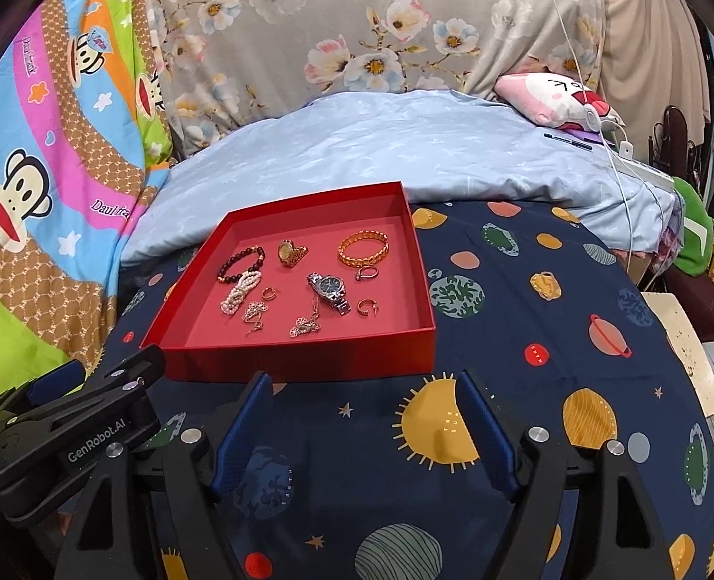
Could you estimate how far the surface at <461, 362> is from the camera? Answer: 20.1 centimetres
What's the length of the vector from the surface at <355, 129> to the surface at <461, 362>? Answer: 66.4 centimetres
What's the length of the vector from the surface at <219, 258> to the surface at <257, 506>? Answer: 29.1 centimetres
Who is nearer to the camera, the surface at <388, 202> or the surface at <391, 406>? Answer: the surface at <391, 406>
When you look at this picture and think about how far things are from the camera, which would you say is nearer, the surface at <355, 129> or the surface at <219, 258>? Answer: the surface at <219, 258>
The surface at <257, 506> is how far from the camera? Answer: 14.4 centimetres
